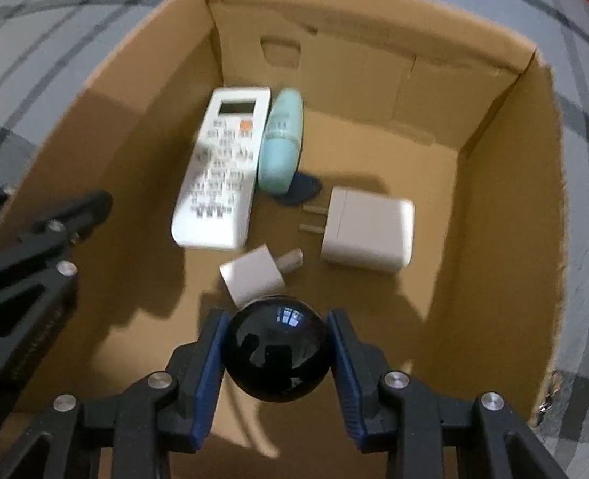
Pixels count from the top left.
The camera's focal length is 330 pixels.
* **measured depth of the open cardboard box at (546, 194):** 108 millimeters
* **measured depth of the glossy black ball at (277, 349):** 98 millimeters
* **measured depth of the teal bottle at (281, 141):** 205 millimeters
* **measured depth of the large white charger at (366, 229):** 180 millimeters
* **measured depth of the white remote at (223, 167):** 204 millimeters
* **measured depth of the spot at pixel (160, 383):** 73 millimeters
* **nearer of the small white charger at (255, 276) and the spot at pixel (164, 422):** the spot at pixel (164, 422)
